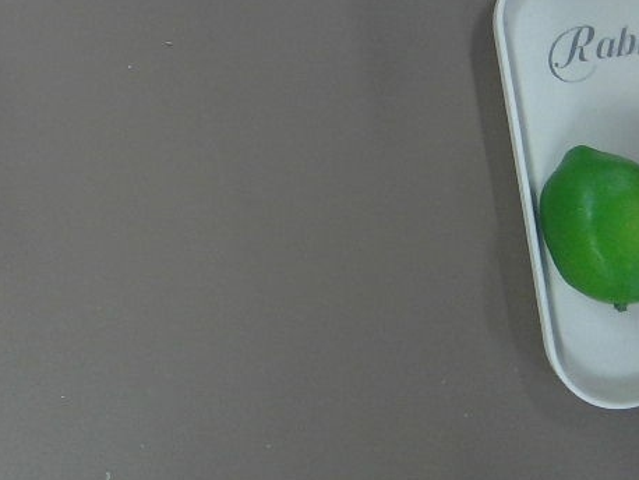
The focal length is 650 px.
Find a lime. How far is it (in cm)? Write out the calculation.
Location: (606, 225)
Endpoints: (574, 288), (636, 163)
Size in pixels = sqrt((636 - 574)^2 + (288 - 163)^2) = 140 px
Physical size: about 6.2 cm
Depth = focal length * physical size / size in pixels = 650 * 6.2 / 140 = 28.8 cm
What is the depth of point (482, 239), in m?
0.323
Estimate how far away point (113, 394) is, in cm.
30.8
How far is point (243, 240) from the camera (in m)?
0.315
